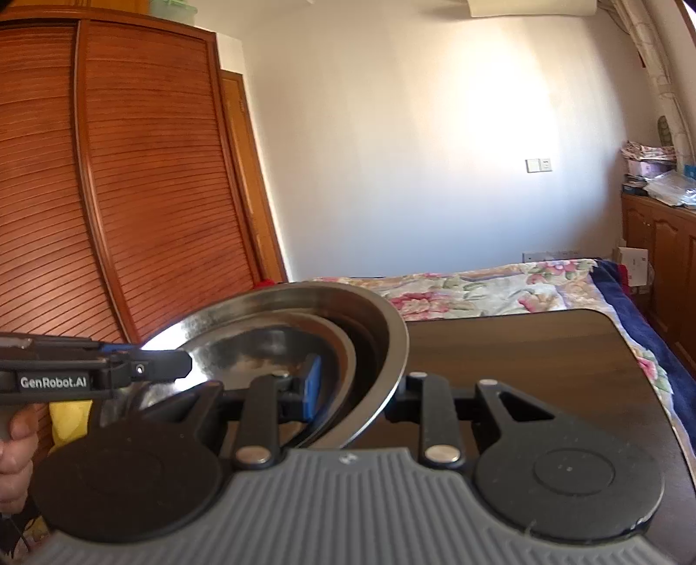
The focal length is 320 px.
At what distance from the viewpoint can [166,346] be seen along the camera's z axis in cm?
18.0

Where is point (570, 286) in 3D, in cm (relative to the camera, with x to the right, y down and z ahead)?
(82.3, 0.6, 100.3)

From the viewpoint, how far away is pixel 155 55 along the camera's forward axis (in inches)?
33.82

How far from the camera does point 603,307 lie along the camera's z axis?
81.1 centimetres

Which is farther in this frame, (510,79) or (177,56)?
(510,79)

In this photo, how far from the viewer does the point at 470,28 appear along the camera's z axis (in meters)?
1.495

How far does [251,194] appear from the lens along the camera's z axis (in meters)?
2.264

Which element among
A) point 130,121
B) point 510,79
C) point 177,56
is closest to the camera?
point 130,121

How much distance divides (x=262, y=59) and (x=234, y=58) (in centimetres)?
24.1

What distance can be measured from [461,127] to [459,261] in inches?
35.43

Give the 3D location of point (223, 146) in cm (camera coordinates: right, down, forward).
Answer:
(-57.0, -62.3, 127.3)

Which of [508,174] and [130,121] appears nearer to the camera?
[130,121]

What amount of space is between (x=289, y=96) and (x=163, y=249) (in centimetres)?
171.3

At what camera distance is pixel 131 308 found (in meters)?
0.861

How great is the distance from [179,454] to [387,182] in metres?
2.186

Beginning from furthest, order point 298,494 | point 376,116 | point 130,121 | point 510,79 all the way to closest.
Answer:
1. point 376,116
2. point 510,79
3. point 130,121
4. point 298,494

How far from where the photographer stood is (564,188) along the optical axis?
1663 mm

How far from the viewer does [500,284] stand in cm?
119.3

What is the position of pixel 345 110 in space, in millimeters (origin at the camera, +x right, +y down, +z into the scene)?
(-35, -1214, 2012)

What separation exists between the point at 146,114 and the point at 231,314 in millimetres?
1156

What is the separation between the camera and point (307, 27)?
6.060 ft

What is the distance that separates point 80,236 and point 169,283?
0.380m

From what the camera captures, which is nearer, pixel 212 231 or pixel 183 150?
pixel 183 150
